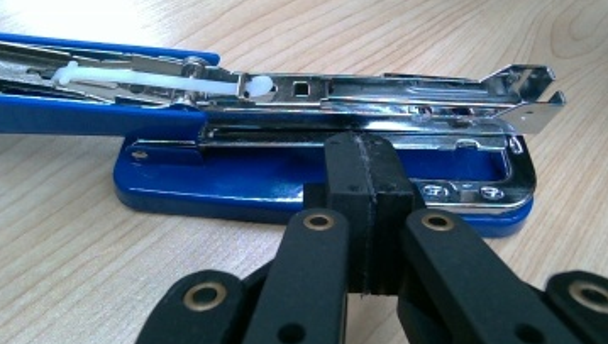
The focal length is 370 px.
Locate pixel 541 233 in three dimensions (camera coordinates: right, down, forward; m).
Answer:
(0.080, 0.021, 0.120)

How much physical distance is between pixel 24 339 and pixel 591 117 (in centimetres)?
21.1

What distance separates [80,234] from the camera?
112 mm

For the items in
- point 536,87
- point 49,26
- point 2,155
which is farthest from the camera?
point 49,26

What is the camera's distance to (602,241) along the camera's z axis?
12.0 cm

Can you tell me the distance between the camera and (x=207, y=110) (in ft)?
0.329

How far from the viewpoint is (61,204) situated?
117 millimetres

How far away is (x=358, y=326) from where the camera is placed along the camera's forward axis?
0.336 ft

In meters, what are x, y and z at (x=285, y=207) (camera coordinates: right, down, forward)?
(-0.005, 0.010, 0.110)

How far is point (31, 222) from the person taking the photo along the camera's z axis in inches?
4.45

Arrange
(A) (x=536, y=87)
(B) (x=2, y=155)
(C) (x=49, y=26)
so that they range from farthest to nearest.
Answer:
(C) (x=49, y=26) > (B) (x=2, y=155) > (A) (x=536, y=87)

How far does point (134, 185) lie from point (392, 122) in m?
0.078

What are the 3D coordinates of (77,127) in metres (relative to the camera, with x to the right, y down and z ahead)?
(-0.062, -0.012, 0.102)

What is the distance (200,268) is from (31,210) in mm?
56

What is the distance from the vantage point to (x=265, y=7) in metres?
0.177

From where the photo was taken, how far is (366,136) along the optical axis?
0.088 m

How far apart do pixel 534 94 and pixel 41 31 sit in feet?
0.625

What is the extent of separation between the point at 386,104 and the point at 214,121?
49mm

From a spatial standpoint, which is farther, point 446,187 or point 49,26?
point 49,26

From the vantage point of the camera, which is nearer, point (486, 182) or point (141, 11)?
point (486, 182)

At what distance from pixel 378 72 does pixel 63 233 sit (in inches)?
5.07

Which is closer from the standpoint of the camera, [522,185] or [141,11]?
[522,185]

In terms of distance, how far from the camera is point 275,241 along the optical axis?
11.4 centimetres
